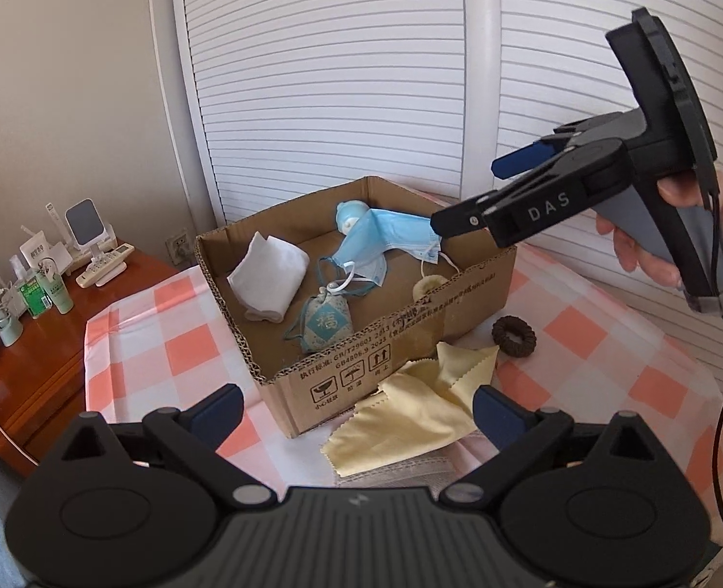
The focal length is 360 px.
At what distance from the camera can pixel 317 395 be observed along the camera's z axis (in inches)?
9.85

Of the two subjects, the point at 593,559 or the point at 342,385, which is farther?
the point at 342,385

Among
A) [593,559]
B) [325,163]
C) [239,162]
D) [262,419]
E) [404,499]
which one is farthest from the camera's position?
[239,162]

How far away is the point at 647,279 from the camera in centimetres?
43.6

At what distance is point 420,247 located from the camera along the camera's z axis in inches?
15.51

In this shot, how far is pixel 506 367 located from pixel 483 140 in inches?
13.42

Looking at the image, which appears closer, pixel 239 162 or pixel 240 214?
pixel 239 162

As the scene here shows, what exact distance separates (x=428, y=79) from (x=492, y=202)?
1.446 ft

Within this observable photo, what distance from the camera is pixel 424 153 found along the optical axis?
1.928 feet

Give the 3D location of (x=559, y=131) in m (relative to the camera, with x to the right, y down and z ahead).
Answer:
(0.151, -0.125, 0.226)

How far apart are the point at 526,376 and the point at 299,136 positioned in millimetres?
644

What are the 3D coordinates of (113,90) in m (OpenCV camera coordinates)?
(-0.620, -0.518, 0.639)

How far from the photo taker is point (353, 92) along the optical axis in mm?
585

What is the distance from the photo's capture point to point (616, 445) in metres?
0.069

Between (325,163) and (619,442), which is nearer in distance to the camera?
(619,442)

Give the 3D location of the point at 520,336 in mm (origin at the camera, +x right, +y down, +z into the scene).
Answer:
(155, 41, 327)

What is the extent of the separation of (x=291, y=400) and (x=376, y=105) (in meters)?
0.536

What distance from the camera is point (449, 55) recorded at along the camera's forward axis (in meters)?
0.456

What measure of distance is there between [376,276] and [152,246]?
2.748 feet

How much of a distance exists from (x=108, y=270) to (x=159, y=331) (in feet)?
1.083

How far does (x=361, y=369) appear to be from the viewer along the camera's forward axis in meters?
0.262

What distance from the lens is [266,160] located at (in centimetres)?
80.3

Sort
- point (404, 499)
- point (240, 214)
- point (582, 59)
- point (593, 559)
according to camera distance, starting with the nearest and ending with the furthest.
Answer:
point (593, 559) < point (404, 499) < point (582, 59) < point (240, 214)
